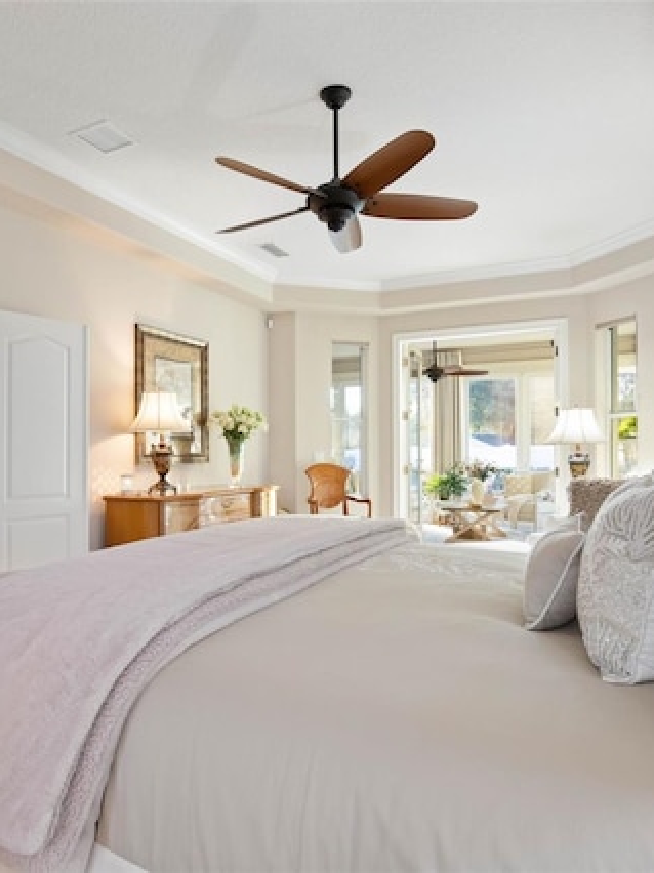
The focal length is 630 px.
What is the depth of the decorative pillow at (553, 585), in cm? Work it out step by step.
Endpoints: (562, 526), (550, 630)
Actual size ≈ 23.2 cm
Apparent size = √((562 - 550)² + (630 - 526)²) = 105 px
Distance from the camera = focal length · actual size / apparent size = 630 · 23.2 / 105 = 139.2 cm
